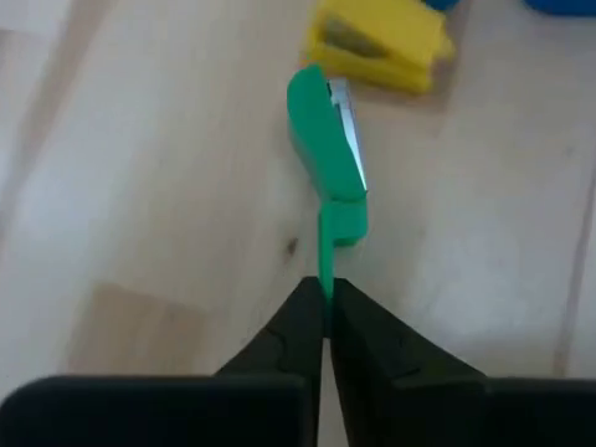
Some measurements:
What's the camera's distance to the yellow stapler at 379,45 (cm)? Digits only.
=> 11.0
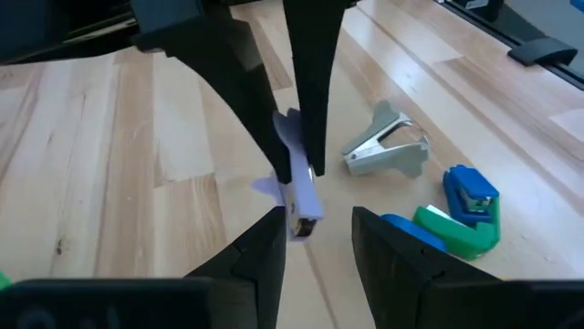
What's the camera's distance to the metal staple remover at 388,153 (cm)? Digits only.
=> 19.4
